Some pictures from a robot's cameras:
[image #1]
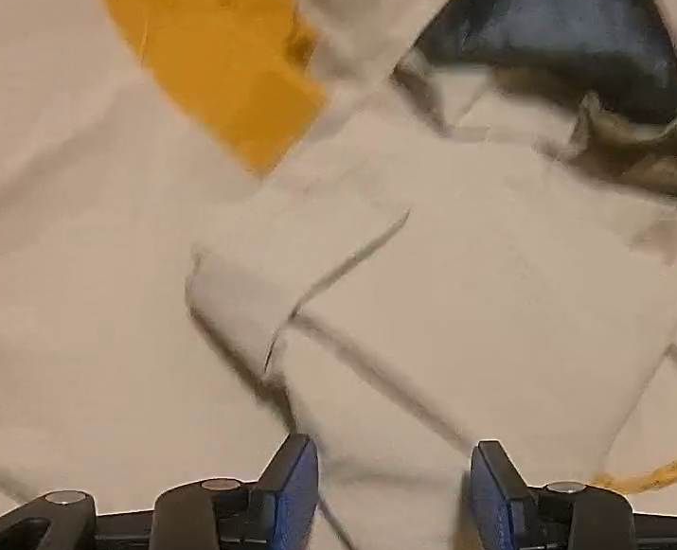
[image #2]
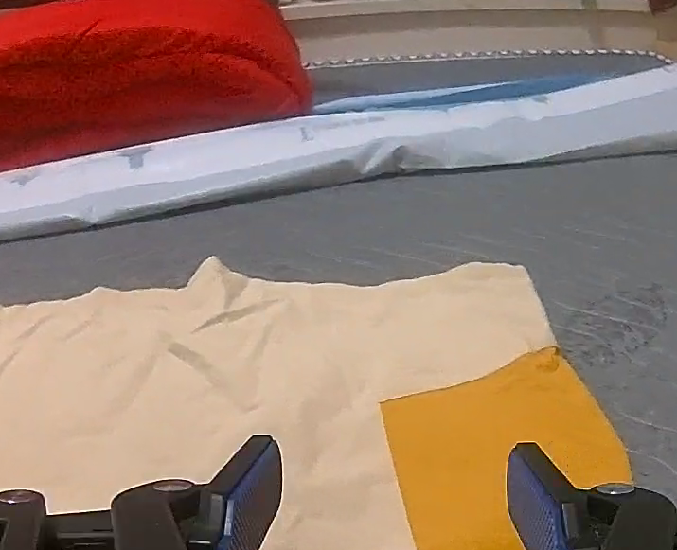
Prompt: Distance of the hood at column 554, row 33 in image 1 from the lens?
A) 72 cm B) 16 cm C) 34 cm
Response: C) 34 cm

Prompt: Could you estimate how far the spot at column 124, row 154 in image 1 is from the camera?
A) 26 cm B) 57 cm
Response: A) 26 cm

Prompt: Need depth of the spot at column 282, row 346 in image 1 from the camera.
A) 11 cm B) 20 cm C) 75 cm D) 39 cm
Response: B) 20 cm

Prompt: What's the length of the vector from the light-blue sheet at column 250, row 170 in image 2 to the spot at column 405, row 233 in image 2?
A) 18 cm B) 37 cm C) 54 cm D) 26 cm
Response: D) 26 cm

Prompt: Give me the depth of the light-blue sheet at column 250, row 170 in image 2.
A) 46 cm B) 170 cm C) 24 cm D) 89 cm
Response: D) 89 cm

